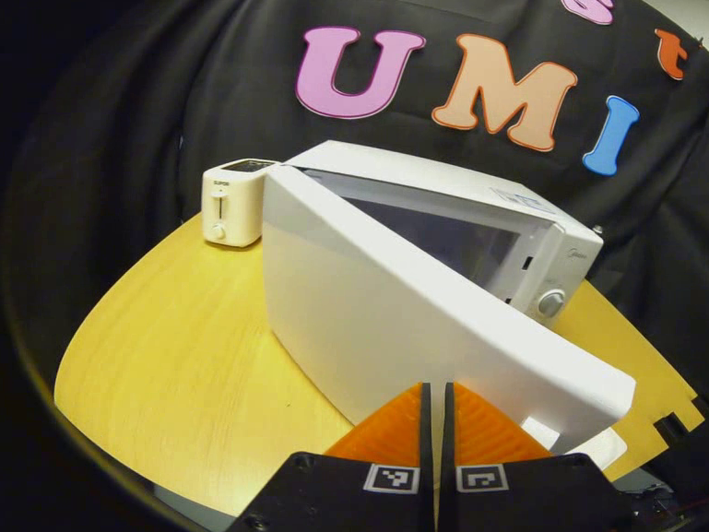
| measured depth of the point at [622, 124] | 48 cm. |
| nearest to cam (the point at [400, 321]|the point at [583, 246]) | The point at [400, 321]. |
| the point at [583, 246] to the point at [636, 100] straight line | 76 cm. |
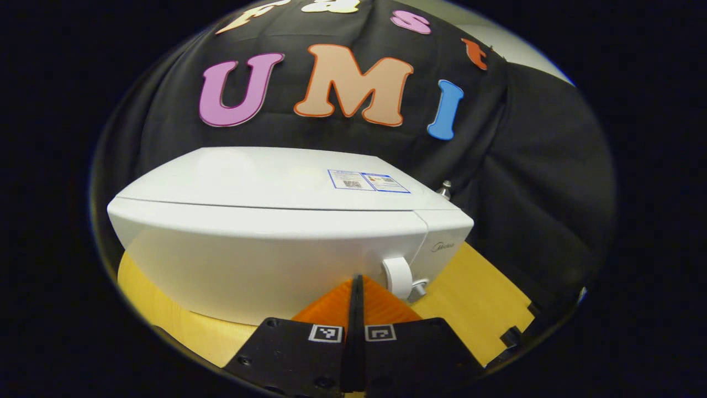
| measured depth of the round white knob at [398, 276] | 12 cm. |
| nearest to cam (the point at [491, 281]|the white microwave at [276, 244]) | The white microwave at [276, 244]. |
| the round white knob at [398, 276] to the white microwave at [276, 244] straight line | 9 cm. |
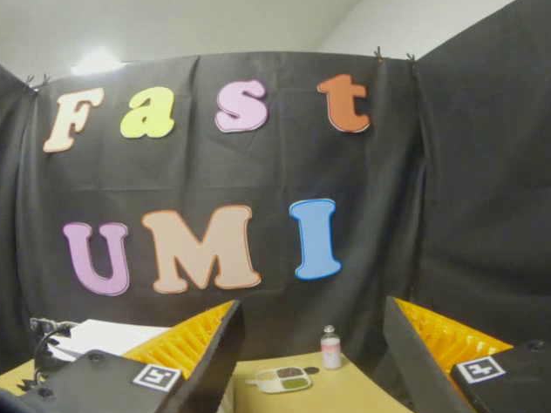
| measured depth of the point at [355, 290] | 97 cm. |
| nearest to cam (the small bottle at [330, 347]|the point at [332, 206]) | The small bottle at [330, 347]. |
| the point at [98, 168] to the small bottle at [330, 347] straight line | 103 cm. |
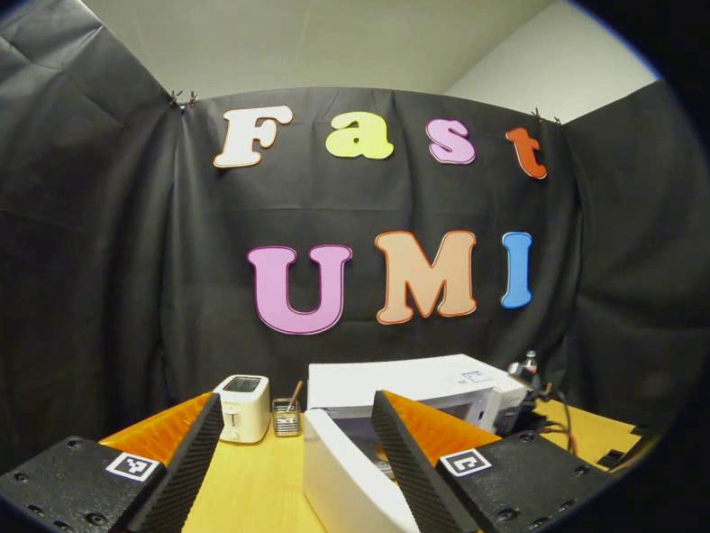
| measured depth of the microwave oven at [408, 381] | 52 cm. |
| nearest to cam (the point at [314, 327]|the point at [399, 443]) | The point at [399, 443]. |
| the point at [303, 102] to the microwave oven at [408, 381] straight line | 108 cm. |
